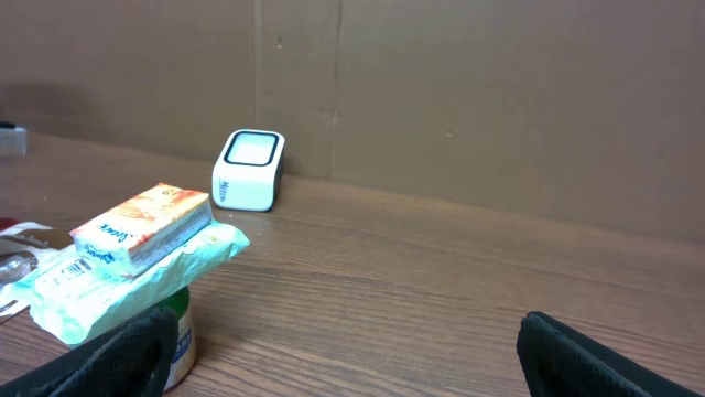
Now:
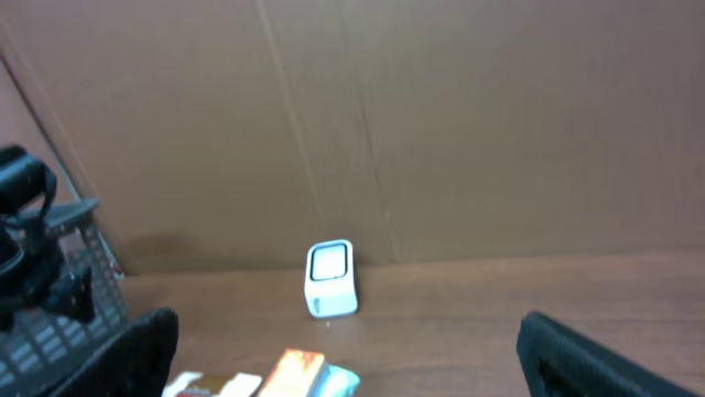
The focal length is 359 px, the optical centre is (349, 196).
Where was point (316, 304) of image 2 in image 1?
[223, 190]
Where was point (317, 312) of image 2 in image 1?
[222, 200]
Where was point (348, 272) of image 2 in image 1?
[271, 164]
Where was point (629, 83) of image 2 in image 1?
[634, 30]
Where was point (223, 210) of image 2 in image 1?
[138, 66]
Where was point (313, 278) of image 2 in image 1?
[227, 160]
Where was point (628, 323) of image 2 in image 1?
[561, 277]
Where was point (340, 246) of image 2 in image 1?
[271, 137]
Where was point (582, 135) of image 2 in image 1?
[568, 78]
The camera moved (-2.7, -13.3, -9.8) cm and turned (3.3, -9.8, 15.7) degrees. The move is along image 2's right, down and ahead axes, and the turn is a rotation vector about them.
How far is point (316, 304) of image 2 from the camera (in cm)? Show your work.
Match in image 1: (223, 190)
Lens distortion: small
Without the rotation = (223, 190) rotated by (-3.3, 9.8, -15.7) degrees = (293, 235)
Disparity in y = 235 − 304 = -69 px
Pixels from centre = 235 − 196 = 39 px
Depth = (focal length × move down − pixels from centre × move ahead) ÷ disparity = (359 × (-13.3) − 39 × (-9.8)) ÷ (-69) = (-4774.7 − (-382.2)) ÷ (-69) = -4392.5 ÷ (-69) = 63.7 cm
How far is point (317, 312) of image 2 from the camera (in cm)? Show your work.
Match in image 1: (222, 200)
Lens distortion: small
Without the rotation = (222, 200) rotated by (-3.3, 9.8, -15.7) degrees = (295, 245)
Disparity in y = 245 − 312 = -67 px
Pixels from centre = 245 − 196 = 49 px
Depth = (focal length × move down − pixels from centre × move ahead) ÷ disparity = (359 × (-13.3) − 49 × (-9.8)) ÷ (-67) = (-4774.7 − (-480.2)) ÷ (-67) = -4294.5 ÷ (-67) = 64.1 cm
